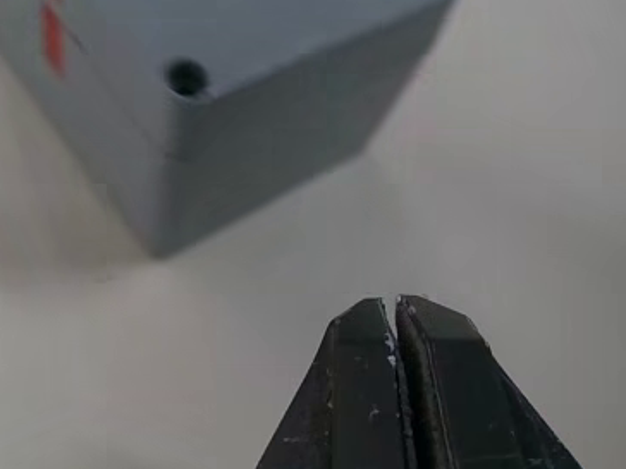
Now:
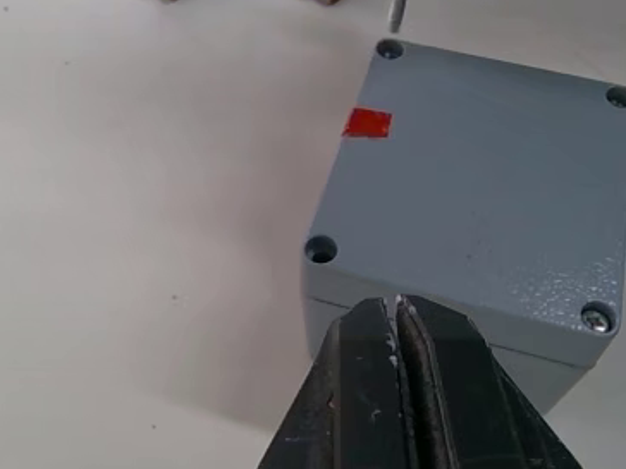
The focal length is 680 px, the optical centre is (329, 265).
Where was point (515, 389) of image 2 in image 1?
on the gripper
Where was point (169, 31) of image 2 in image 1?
out of view
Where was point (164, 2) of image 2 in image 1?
out of view
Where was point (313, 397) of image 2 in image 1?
on the gripper
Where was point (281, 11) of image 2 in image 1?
out of view
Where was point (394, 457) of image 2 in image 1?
on the gripper
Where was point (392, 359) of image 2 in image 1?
on the gripper
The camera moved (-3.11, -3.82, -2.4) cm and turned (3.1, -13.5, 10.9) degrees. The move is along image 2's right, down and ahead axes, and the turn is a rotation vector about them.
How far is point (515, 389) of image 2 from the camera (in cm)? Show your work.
Match in image 1: it moves with the camera, so can't triangulate
Estimated depth: about 7.3 cm
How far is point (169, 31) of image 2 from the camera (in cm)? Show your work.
Match in image 1: out of view, so can't triangulate
Estimated depth: about 26.9 cm
